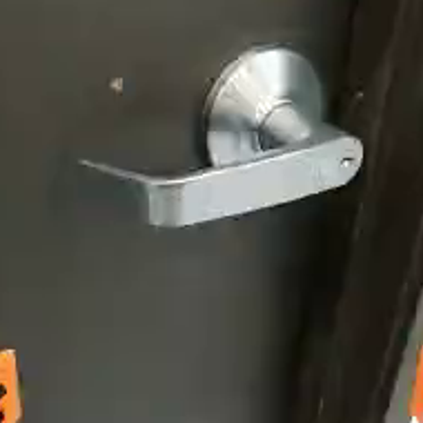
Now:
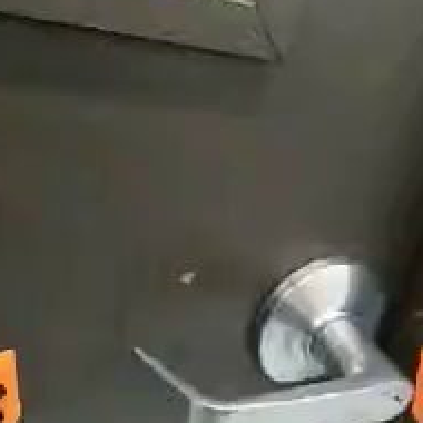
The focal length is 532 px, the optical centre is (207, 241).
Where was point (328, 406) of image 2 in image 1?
[282, 169]
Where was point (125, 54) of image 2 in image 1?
out of view
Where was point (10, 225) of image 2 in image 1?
out of view
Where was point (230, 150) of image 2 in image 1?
out of view
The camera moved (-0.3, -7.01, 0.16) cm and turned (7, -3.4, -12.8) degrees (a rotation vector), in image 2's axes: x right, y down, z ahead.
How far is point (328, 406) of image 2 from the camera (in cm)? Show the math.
Match in image 1: (282, 169)
Lens distortion: small
Corrected for the turn = (282, 169) rotated by (-7, 3.4, 12.8) degrees = (321, 255)
Disparity in y = 255 - 406 = -151 px
Pixels from centre = 255 - 241 = 14 px
Depth = (focal length * move down - pixels from centre * move ahead) / disparity = (532 * (-7.01) - 14 * 0.16) / (-151) = (-3729.32 - 2.24) / (-151) = -3731.56 / (-151) = 24.7 cm
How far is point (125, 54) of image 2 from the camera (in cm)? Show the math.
Match in image 1: out of view, so can't triangulate
Estimated depth ~ 20.9 cm
